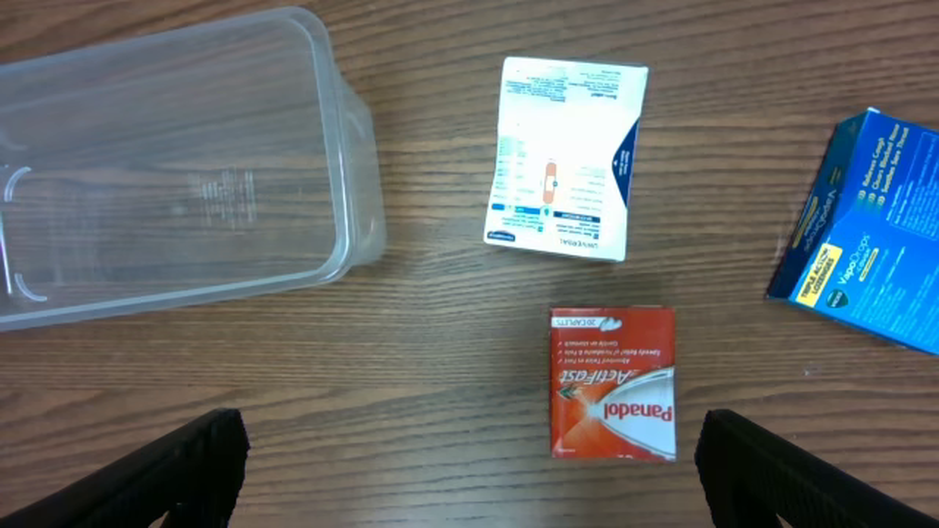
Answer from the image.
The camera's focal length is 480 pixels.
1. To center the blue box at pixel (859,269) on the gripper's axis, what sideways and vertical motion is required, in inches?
Go 8.3 in to the right and 1.5 in down.
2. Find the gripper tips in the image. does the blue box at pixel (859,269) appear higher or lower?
The blue box at pixel (859,269) is higher in the image.
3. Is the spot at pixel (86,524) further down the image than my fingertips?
Yes.
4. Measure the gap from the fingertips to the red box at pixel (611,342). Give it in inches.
7.7 in in a straight line.
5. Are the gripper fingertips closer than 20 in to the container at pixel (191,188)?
yes
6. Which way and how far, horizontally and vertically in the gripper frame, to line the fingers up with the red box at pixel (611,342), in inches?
The in-plane displacement from the gripper axis to the red box at pixel (611,342) amounts to 3.2 in to the right and 3.3 in down.
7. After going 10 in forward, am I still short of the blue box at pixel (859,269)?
no
